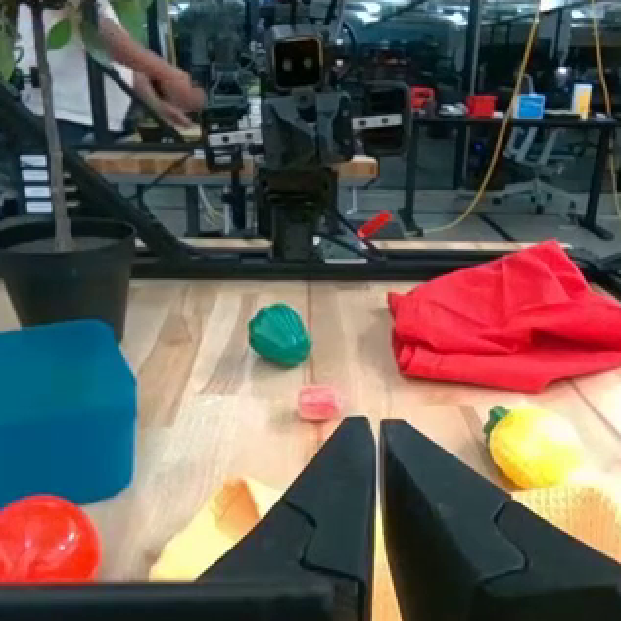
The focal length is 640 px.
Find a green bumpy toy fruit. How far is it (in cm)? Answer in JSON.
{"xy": [279, 332], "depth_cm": 52.0}
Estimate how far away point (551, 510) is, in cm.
26.0
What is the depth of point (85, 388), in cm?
35.9
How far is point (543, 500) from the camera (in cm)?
26.6
